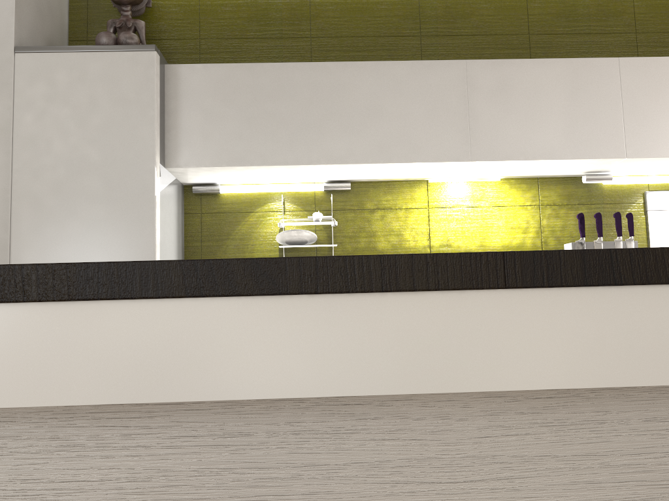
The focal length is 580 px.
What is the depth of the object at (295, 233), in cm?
255.4
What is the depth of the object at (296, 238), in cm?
255.3
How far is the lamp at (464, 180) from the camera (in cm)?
268.9
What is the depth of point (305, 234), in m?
2.54
